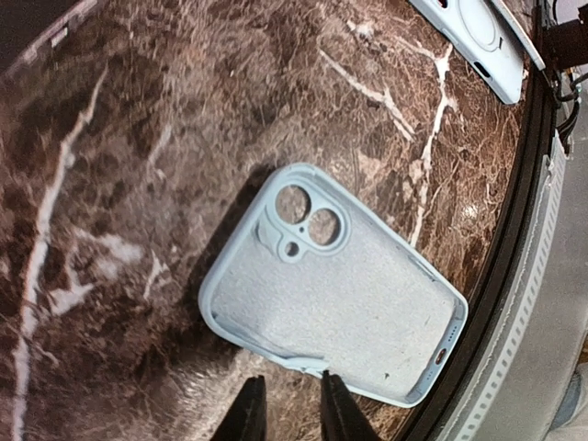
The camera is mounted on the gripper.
camera to the spot at (x=480, y=243) distance pls
No need to be exact. Reply in plain English. -> The photo places the spot at (x=480, y=243) at a depth of 19 cm.
Which is closer to where the photo was taken from, the spot at (x=103, y=97) or the spot at (x=321, y=216)? Reply in plain English. -> Looking at the spot at (x=103, y=97) and the spot at (x=321, y=216), the camera sits closer to the spot at (x=103, y=97).
Work out how far the spot at (x=362, y=302) is from the spot at (x=480, y=243). No need to be exact. Reply in plain English. -> The spot at (x=362, y=302) and the spot at (x=480, y=243) are 11 cm apart.
For this image, is the camera closer to the spot at (x=139, y=118) or not, when compared with the spot at (x=514, y=401)? Return a boolean. -> True
Find the distance between the spot at (x=321, y=216) and the spot at (x=514, y=401). No need to be exact. Reply in plain English. -> From the spot at (x=321, y=216) to the spot at (x=514, y=401) it is 33 cm.
distance from camera to the spot at (x=362, y=302)? No need to be exact. Reply in plain English. -> The camera's distance to the spot at (x=362, y=302) comes out to 15 cm.
how far is the spot at (x=303, y=131) from the spot at (x=139, y=118) in real life
No need to be exact. Reply in plain English. -> Measured point to point, the spot at (x=139, y=118) and the spot at (x=303, y=131) are 7 cm apart.
